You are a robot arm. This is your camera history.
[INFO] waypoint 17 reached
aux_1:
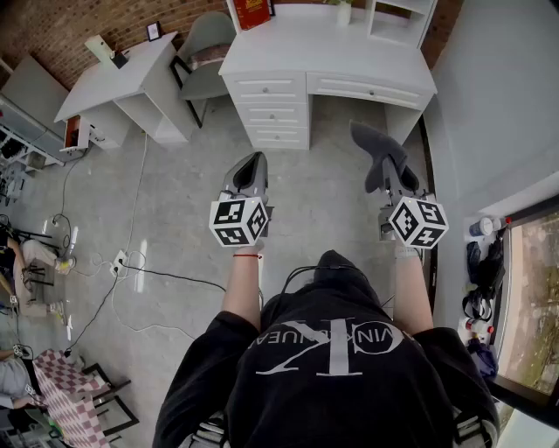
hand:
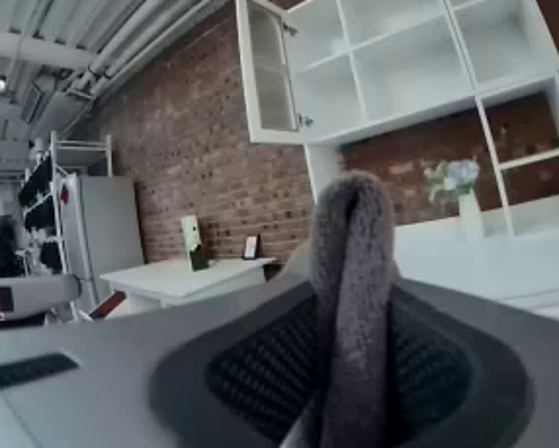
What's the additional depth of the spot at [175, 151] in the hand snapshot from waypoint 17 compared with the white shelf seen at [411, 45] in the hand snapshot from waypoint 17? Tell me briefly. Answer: Just about 53.9 inches.
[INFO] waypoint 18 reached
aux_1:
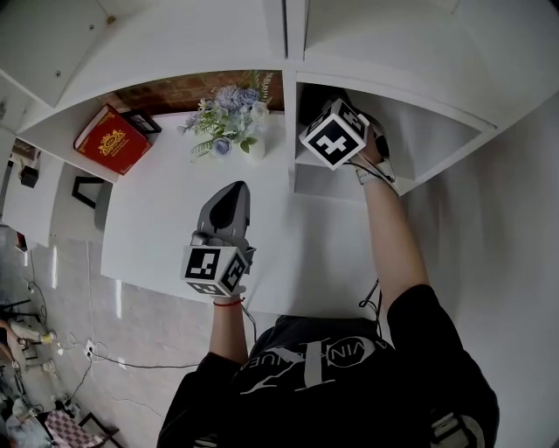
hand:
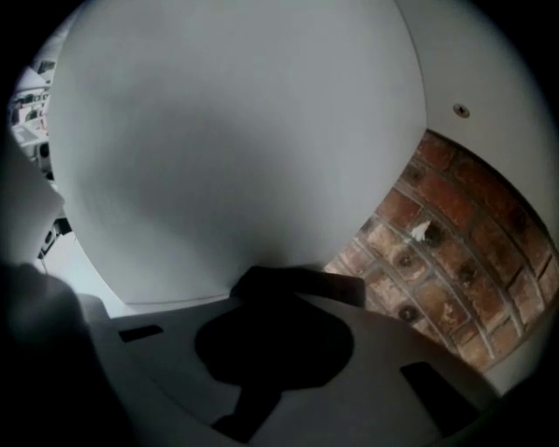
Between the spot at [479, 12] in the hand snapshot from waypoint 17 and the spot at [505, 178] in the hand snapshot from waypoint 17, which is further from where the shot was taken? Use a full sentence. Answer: That's the spot at [505, 178] in the hand snapshot from waypoint 17.
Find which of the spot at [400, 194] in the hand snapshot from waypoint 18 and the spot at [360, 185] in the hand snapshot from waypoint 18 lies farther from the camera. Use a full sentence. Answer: The spot at [400, 194] in the hand snapshot from waypoint 18 sits farther back.
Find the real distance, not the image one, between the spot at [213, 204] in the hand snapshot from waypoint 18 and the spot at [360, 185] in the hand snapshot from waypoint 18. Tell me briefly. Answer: Around 3.8 inches.
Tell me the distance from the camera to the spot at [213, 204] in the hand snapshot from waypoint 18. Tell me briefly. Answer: Roughly 1.8 inches.
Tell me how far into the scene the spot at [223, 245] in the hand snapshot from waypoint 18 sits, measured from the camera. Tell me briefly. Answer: I'd estimate 2.4 inches.
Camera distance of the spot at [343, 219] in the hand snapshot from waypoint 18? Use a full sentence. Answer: The spot at [343, 219] in the hand snapshot from waypoint 18 sits about 4.2 inches away.
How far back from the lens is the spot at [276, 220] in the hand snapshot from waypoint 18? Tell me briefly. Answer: Close to 2.7 inches.
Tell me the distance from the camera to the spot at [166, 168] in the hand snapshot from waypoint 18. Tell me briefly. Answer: Estimated at 1.2 inches.
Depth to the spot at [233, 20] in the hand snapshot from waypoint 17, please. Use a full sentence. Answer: The camera is 69.8 inches from the spot at [233, 20] in the hand snapshot from waypoint 17.
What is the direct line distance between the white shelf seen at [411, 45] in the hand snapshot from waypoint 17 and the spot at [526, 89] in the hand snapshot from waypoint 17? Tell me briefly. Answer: The distance is about 20.2 inches.
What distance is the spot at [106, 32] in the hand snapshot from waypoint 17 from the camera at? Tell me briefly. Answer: It's 97.0 inches away.
